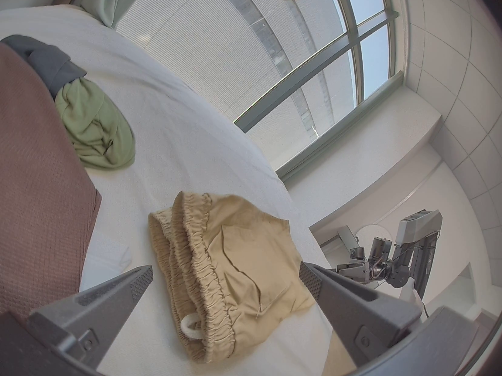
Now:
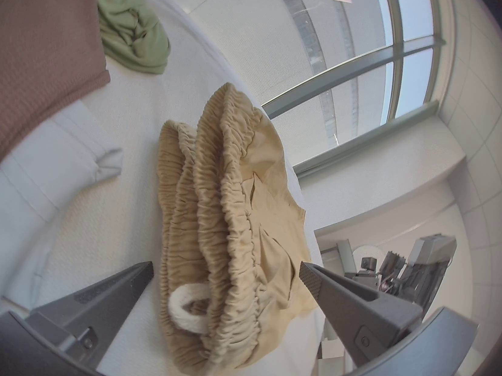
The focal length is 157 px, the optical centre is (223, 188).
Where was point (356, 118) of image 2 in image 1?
[330, 106]
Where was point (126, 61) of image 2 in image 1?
[104, 168]
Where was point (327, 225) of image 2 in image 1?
[322, 218]
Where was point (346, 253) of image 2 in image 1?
[348, 238]
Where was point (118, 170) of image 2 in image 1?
[131, 259]
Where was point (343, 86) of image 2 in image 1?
[311, 81]
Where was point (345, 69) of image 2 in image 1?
[309, 65]
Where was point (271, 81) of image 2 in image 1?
[241, 93]
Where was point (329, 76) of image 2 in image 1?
[296, 76]
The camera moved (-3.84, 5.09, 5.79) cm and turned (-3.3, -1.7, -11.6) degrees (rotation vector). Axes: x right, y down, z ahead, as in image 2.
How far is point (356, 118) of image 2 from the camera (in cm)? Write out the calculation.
In image 1: (330, 106)
Lens distortion: too large to triangulate
Estimated depth ≈ 141.8 cm
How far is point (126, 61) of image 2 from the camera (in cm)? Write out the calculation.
In image 1: (104, 168)
Lens distortion: too large to triangulate
Estimated depth ≈ 9.8 cm
